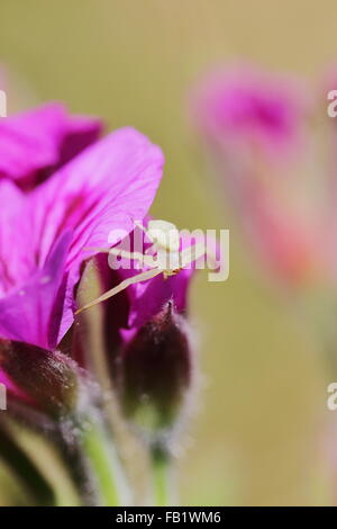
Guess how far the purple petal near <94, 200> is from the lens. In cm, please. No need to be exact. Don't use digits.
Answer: eleven centimetres
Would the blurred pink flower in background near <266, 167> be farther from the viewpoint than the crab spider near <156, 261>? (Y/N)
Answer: Y
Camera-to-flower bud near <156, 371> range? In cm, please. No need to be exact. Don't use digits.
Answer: eleven centimetres
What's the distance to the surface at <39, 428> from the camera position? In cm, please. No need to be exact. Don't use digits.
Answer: eleven centimetres
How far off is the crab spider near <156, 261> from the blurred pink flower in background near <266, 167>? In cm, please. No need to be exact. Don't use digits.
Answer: five centimetres
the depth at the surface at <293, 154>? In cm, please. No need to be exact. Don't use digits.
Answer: fifteen centimetres
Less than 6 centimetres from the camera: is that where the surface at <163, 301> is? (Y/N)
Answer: N
